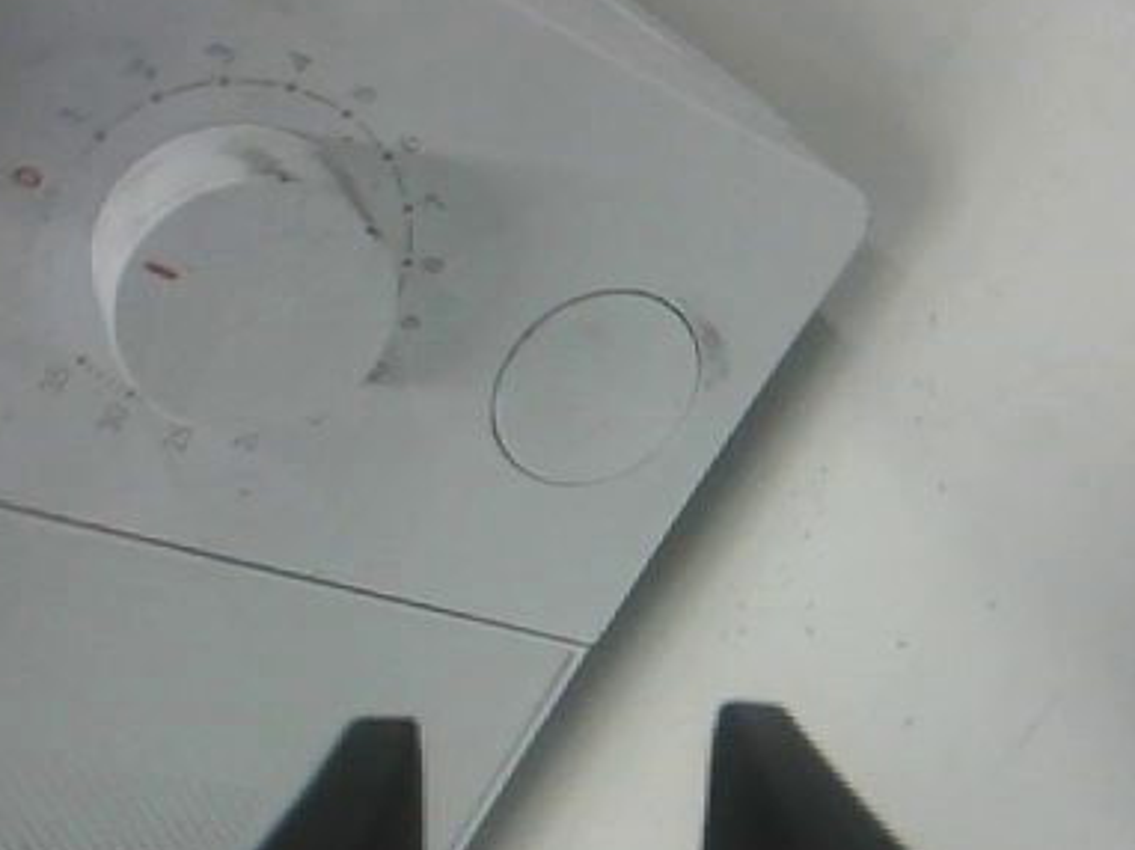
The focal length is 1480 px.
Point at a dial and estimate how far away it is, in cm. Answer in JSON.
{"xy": [245, 286], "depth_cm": 18.5}
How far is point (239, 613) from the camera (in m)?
0.231
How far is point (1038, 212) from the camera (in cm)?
23.5
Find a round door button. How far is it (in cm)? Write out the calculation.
Pixel: (592, 384)
Endpoints: (516, 468), (675, 309)
Size in pixels = √((675 - 516)² + (468 - 309)²) = 225 px
Real size ≈ 3.6 cm
Distance = focal length × real size / size in pixels = 1480 × 3.6 / 225 = 23.7 cm
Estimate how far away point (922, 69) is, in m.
0.266
